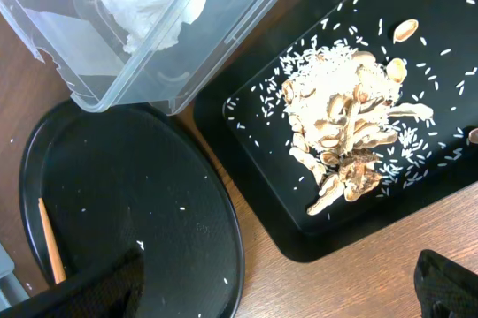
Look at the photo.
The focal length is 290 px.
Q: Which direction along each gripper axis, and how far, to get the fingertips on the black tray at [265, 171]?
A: Left: 1.4 centimetres; down: 6.5 centimetres; forward: 19.4 centimetres.
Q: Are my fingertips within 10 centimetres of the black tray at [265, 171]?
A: No.
